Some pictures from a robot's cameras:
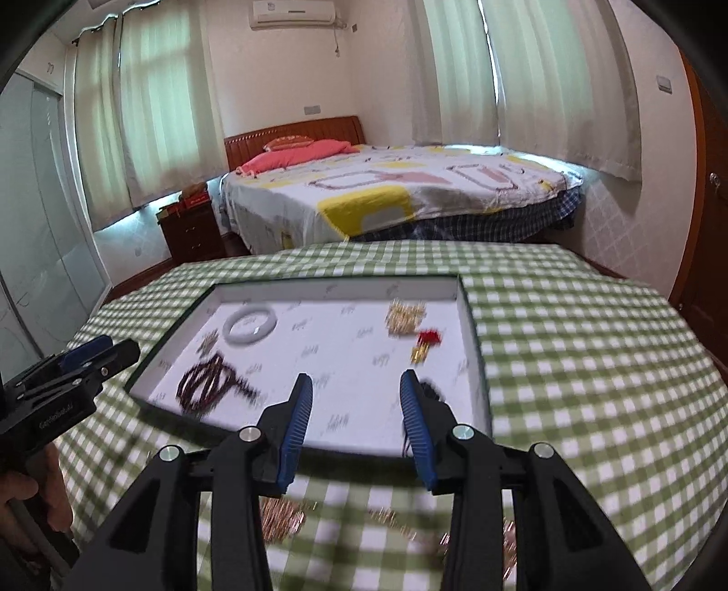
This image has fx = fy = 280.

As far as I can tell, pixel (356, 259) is 474 mm from the camera.
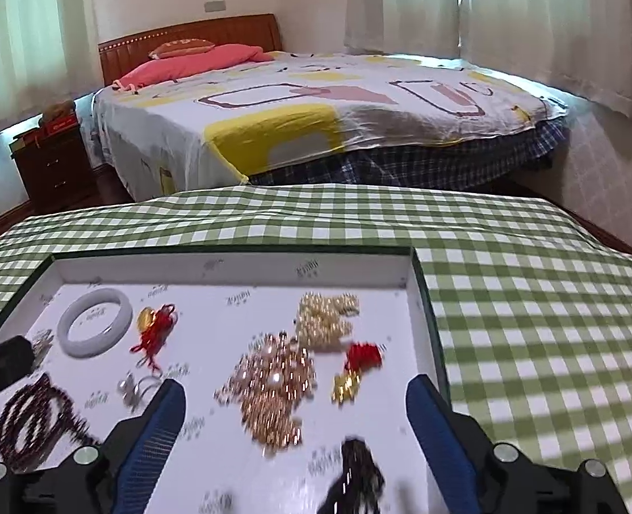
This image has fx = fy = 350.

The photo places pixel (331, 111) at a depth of 525 mm.
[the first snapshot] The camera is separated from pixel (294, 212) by 618 mm.
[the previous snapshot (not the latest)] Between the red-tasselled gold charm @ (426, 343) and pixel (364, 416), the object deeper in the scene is the red-tasselled gold charm @ (426, 343).
